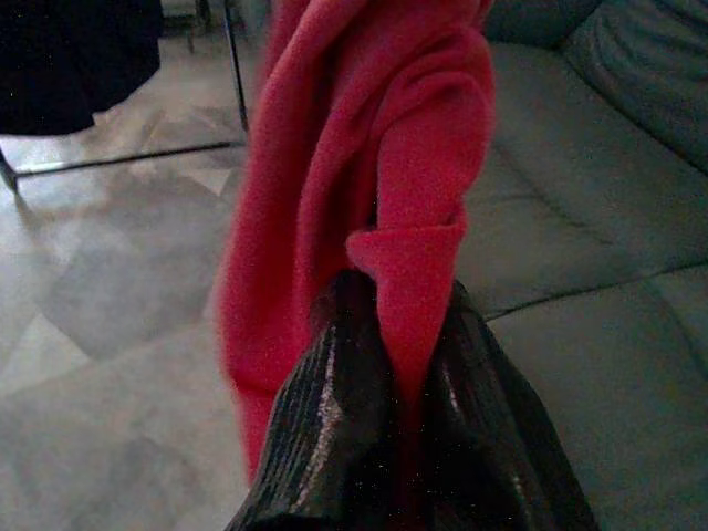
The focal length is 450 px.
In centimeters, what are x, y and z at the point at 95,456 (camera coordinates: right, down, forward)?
(-34.9, 26.6, 60.3)

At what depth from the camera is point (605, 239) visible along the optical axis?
418 millimetres

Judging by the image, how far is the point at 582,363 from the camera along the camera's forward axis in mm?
315

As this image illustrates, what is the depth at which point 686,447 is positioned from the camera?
0.916 feet

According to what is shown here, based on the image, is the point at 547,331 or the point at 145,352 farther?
the point at 145,352

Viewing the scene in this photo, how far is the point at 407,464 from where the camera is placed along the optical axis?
0.07m

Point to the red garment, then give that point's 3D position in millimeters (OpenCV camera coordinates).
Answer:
[354, 166], at (0, -17, 82)

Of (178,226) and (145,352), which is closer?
(145,352)

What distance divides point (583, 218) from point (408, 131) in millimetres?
426

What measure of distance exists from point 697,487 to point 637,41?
59.3 cm

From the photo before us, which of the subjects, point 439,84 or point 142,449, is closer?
point 439,84

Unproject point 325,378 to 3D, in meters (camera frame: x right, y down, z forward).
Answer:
(-0.004, 0.016, 0.059)

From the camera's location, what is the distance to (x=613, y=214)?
43.9 centimetres

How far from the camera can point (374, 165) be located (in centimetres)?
7.9

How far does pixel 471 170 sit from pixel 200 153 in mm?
1047

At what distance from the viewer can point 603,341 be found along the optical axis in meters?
0.33

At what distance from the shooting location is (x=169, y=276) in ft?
2.67
